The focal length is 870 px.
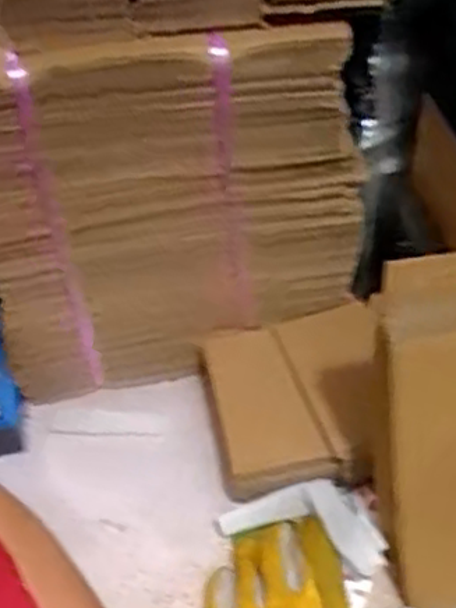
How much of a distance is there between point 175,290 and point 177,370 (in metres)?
0.080

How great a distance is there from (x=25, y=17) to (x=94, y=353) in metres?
0.278

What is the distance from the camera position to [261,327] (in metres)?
0.746

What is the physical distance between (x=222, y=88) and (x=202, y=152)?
5.5cm

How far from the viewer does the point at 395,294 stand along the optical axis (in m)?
0.527

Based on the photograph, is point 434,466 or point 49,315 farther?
point 49,315

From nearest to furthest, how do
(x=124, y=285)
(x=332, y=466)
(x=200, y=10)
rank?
(x=200, y=10)
(x=332, y=466)
(x=124, y=285)

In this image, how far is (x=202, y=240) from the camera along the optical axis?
0.696 meters

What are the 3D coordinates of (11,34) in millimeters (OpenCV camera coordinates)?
(-128, -160, 562)

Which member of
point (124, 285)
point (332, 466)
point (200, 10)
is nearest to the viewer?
point (200, 10)

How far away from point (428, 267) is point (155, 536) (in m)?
0.303

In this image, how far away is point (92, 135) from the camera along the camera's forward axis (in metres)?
0.616

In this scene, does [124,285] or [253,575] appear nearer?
[253,575]

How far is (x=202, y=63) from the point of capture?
0.585 m

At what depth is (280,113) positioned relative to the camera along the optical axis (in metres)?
0.617

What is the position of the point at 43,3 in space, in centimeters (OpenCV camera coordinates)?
(-10.6, -17.5, 55.2)

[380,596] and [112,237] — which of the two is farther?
[112,237]

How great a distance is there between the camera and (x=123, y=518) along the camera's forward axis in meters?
0.674

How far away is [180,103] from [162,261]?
14.5cm

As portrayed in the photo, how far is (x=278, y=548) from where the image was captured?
0.613 meters

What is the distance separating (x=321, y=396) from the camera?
0.686 metres

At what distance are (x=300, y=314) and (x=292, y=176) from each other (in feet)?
0.457

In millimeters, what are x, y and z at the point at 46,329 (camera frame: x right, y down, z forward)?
(-143, 22, 710)
